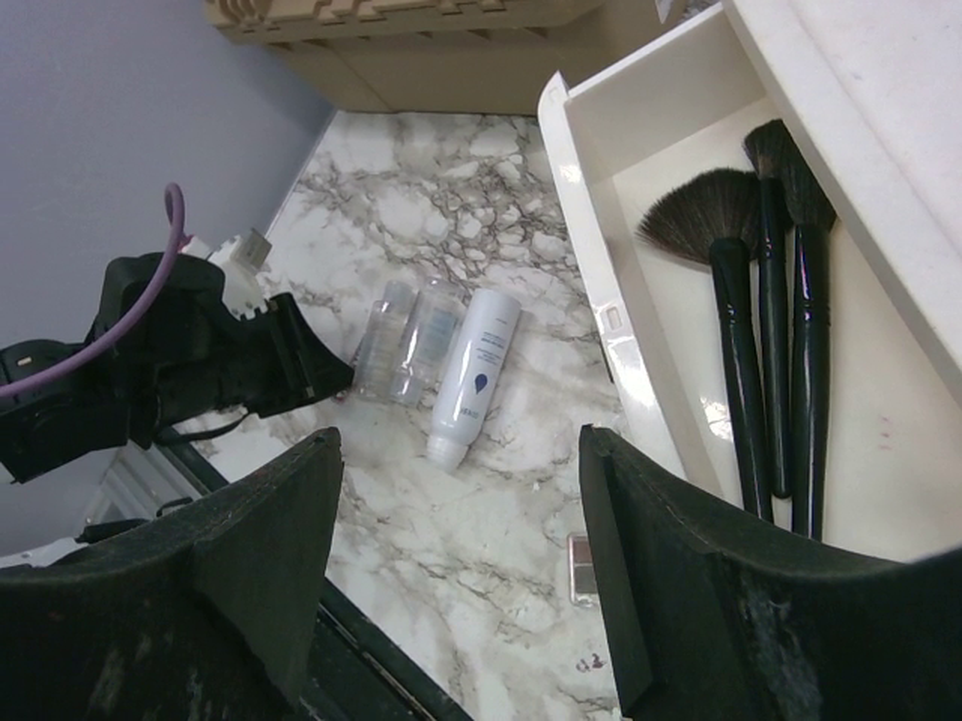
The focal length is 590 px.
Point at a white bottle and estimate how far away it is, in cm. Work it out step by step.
Position in the image: (486, 334)
Edge pixels: (441, 466), (499, 292)
Size in the image = sqrt((499 - 441)**2 + (466 - 292)**2) = 183 px
Physical size ~ 15.3 cm
Distance from the camera = focal length * physical size / size in the image = 590 * 15.3 / 183 = 49.3 cm
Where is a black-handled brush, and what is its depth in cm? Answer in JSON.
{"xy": [767, 143], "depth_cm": 27.2}
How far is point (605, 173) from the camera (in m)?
0.323
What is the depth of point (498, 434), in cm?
50.5
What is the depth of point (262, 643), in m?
0.096
